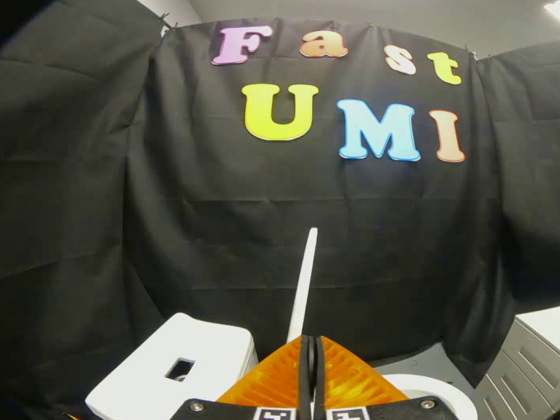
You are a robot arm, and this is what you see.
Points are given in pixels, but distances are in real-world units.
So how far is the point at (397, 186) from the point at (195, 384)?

They're about 42.0 inches apart.

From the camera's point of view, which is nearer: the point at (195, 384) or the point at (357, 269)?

That would be the point at (195, 384).

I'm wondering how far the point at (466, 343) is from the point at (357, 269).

Looks like 34.5 inches.

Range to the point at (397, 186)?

It's 40.8 inches away.

